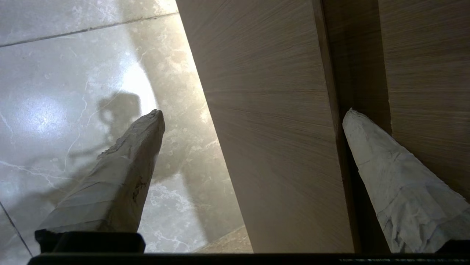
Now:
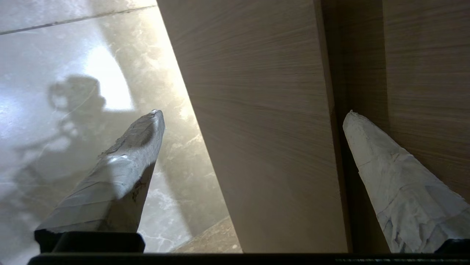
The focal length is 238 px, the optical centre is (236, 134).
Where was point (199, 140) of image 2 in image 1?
[218, 144]
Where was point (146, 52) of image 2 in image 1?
[170, 55]
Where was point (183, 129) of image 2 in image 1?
[203, 131]
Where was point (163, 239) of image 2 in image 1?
[178, 242]
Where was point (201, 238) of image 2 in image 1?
[216, 244]
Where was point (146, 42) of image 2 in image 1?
[170, 46]
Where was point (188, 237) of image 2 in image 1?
[204, 243]
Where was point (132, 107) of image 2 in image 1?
[154, 108]
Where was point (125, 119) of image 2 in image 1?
hidden
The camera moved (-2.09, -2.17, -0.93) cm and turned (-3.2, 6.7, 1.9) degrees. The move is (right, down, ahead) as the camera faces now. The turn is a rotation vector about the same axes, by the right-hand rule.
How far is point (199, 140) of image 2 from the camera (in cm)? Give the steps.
Same point in image 1: (218, 144)
Lens distortion: small
With the camera's turn undone = (218, 144) rotated by (3.2, -6.7, -1.9) degrees = (190, 132)
Parallax in x = 190 - 199 = -9 px, too small to triangulate
Depth by eye ≈ 61.4 cm
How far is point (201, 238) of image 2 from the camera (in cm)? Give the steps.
Same point in image 1: (216, 244)
Lens distortion: small
With the camera's turn undone = (216, 244) rotated by (3.2, -6.7, -1.9) degrees = (192, 231)
Parallax in x = 192 - 201 = -9 px, too small to triangulate
Depth by eye ≈ 64.3 cm
